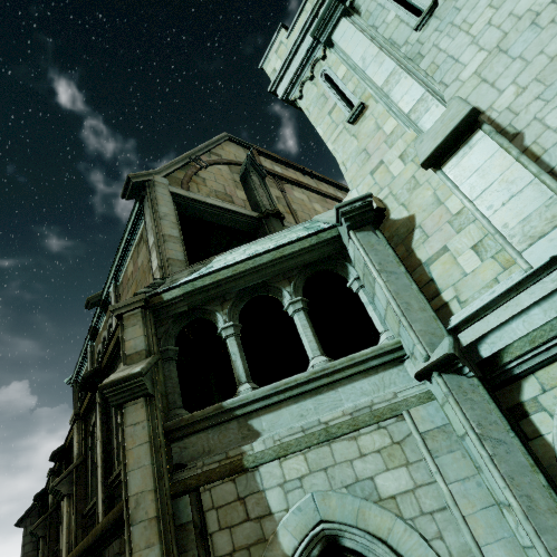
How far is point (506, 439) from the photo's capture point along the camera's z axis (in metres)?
4.29

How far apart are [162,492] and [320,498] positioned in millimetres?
2237

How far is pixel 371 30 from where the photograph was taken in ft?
27.9

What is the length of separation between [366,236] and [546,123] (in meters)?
2.79

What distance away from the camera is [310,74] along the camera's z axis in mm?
10161

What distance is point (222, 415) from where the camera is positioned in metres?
5.62

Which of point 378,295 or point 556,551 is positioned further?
point 378,295

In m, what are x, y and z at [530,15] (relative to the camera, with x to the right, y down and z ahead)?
(3.68, -3.82, 5.75)

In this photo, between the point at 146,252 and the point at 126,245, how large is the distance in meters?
2.03

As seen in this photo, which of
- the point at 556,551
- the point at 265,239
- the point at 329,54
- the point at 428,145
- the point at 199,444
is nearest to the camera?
the point at 556,551

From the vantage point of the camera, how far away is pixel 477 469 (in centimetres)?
445

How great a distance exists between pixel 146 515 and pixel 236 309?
375cm

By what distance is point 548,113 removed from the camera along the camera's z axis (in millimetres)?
5168

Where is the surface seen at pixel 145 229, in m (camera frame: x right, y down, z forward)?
(-4.03, -1.43, 10.79)

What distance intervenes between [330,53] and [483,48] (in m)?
4.47

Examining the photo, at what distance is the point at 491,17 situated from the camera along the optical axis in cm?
629

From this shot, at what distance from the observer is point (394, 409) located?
5.10 metres

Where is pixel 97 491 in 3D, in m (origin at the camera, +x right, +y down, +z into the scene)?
(-3.80, 4.47, 6.97)

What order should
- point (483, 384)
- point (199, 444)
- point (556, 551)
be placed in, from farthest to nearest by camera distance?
1. point (199, 444)
2. point (483, 384)
3. point (556, 551)

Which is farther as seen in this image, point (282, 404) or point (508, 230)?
point (282, 404)

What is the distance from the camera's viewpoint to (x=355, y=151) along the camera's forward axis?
8.37 metres

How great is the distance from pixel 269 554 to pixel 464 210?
5.71m

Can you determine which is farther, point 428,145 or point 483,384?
point 428,145
